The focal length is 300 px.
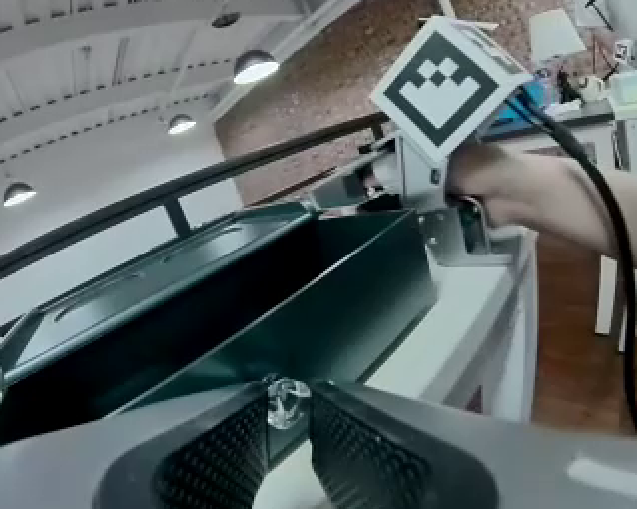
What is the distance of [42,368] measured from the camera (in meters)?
0.120

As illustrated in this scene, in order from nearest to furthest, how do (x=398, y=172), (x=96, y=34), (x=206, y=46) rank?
1. (x=398, y=172)
2. (x=96, y=34)
3. (x=206, y=46)

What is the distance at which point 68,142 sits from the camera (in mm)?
3633

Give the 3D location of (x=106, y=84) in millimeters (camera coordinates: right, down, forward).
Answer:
(-2844, -2367, 3171)

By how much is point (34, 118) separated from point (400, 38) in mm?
4610

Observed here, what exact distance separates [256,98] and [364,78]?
2.046m

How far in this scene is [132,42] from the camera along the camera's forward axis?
2.589m

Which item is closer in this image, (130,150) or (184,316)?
(184,316)

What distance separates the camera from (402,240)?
0.170 meters

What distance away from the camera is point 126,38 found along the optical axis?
8.067 ft

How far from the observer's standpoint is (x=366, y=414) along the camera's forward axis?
85 mm

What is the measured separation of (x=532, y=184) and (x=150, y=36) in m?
4.039

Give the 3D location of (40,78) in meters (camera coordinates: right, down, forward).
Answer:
(-3.031, -1.995, 2.206)

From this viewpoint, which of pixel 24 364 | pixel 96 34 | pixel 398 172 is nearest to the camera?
pixel 24 364

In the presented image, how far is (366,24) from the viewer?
2.996 m

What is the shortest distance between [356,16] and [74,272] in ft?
16.644

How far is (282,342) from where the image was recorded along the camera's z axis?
125mm

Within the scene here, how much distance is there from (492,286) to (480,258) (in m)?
0.028

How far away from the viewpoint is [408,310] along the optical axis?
176 millimetres

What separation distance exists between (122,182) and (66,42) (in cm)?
282.0

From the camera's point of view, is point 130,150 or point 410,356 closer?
point 410,356

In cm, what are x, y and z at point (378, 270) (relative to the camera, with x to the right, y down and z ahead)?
(3.2, 0.8, 15.9)
